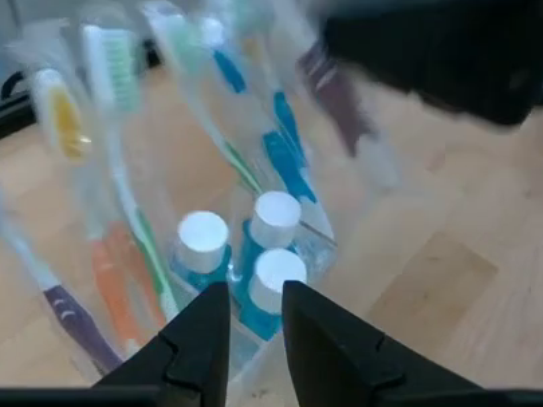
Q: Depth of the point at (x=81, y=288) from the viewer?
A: Roughly 26.4 centimetres from the viewpoint.
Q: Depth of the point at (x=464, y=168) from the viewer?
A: Roughly 40.3 centimetres from the viewpoint.
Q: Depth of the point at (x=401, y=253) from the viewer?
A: Roughly 33.0 centimetres from the viewpoint.
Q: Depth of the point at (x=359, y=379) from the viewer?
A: Roughly 6.4 centimetres from the viewpoint.
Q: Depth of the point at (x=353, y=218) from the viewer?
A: Roughly 34.3 centimetres from the viewpoint.
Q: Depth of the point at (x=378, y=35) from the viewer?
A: Roughly 13.3 centimetres from the viewpoint.
